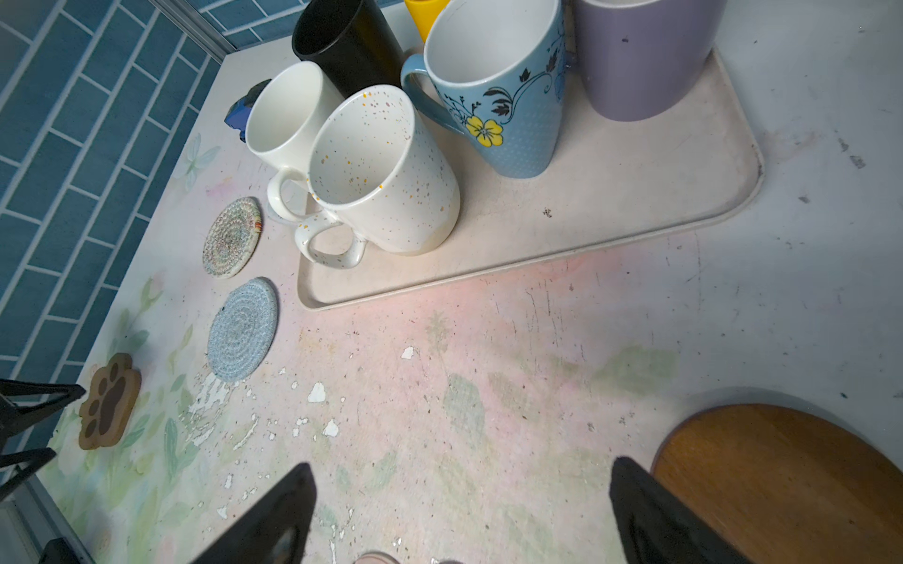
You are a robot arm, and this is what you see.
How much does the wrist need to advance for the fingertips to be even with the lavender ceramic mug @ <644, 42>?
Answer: 16.1 cm
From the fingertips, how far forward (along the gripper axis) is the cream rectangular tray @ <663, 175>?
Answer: 17.1 cm
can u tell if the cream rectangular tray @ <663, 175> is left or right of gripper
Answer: right
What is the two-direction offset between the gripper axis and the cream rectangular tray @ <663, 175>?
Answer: 14.6 cm to the right / 5.7 cm up
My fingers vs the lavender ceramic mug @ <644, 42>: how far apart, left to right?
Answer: 10.9 cm to the right
